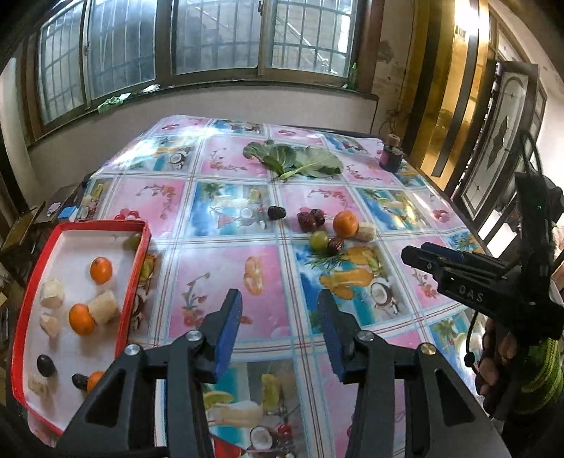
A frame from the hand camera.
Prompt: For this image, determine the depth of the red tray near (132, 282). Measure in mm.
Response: I'd say 194 millimeters.

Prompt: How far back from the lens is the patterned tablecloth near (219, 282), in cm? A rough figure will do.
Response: That's 24 centimeters.

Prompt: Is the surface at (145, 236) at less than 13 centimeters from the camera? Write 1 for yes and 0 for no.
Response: 0

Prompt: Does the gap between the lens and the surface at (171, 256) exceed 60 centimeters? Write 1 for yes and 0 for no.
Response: 0

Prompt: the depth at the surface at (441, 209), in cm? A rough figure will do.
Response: Looks like 38 centimeters.

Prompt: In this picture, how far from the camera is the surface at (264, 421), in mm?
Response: 138 millimeters, roughly.

